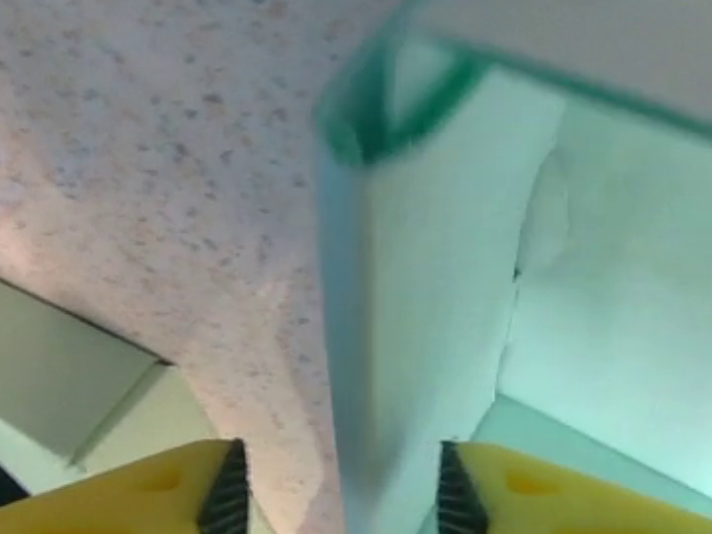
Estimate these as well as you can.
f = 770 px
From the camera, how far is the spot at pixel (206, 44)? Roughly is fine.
Close to 0.12 m.
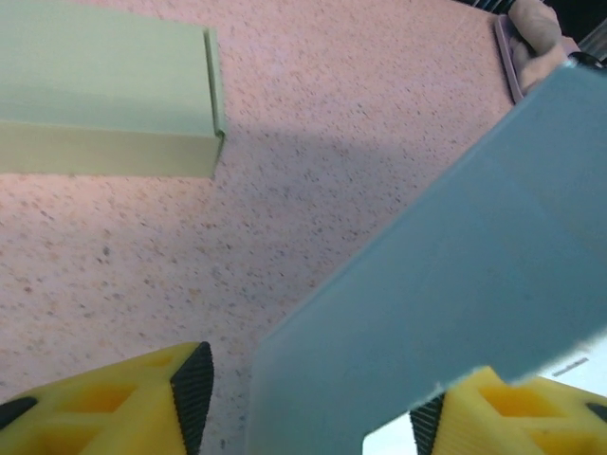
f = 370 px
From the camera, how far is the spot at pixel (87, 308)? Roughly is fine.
Close to 0.20 m.
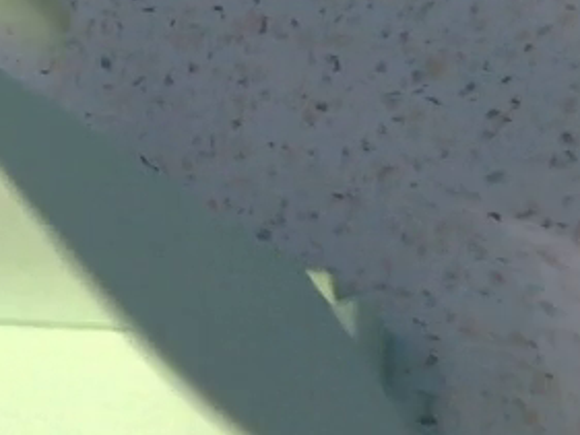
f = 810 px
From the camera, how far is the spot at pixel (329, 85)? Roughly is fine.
Close to 0.19 m.
